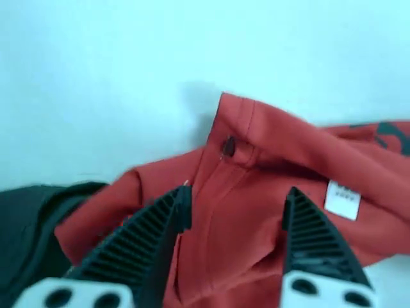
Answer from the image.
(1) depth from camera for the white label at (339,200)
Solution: 0.158 m
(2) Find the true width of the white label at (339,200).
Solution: 0.019 m
